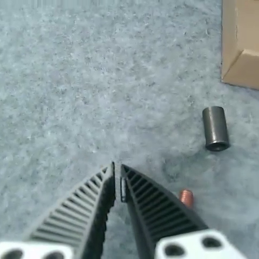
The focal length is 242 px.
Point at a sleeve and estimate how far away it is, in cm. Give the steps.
Position in the image: (215, 129)
Opposite edges: (211, 106), (218, 150)
Apparent span = √((218 - 211)² + (150 - 106)²) = 45 px
Actual span ≈ 3.4 cm
Distance = focal length × actual span / apparent span = 242 × 3.4 / 45 = 18.3 cm
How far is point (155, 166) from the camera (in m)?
0.165
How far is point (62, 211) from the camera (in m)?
0.092
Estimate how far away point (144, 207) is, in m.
0.096
